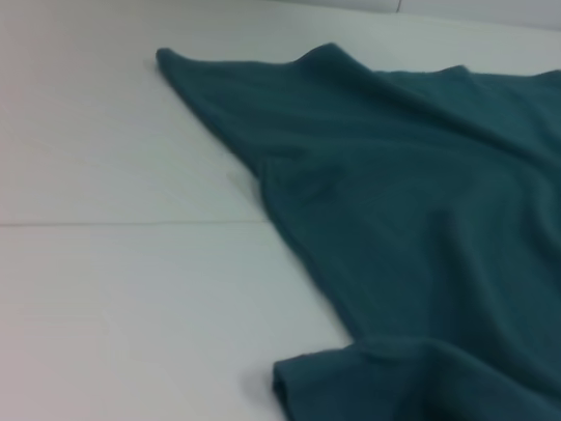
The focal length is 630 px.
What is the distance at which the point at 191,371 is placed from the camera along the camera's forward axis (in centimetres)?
25.3

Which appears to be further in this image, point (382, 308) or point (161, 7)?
point (161, 7)

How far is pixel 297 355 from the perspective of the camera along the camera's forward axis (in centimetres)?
27.2

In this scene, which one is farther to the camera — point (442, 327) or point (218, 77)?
point (218, 77)

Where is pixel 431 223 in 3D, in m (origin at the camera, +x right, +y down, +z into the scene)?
(0.094, 0.008, 0.393)

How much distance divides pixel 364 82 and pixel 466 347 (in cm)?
33.7

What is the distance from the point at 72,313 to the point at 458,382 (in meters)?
0.161

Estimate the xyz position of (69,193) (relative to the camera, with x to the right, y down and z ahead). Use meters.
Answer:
(-0.117, -0.010, 0.353)

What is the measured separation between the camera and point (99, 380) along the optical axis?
0.241m

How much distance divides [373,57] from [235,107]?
28.1 cm

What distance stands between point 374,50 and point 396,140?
281 mm

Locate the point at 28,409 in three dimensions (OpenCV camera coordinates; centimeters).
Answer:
(-8.8, 7.0, 22.5)

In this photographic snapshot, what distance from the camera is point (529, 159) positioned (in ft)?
1.667

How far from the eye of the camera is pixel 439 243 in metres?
0.374

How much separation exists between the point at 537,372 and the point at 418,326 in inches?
2.16

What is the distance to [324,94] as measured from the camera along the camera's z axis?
0.566 metres

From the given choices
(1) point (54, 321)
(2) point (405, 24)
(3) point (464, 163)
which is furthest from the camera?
(2) point (405, 24)

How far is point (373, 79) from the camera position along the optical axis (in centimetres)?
57.2

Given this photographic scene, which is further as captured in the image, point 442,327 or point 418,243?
point 418,243

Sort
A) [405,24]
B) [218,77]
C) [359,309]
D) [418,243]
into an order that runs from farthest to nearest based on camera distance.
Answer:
[405,24] > [218,77] > [418,243] > [359,309]

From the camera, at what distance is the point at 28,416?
22.2cm

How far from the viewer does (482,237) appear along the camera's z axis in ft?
1.270
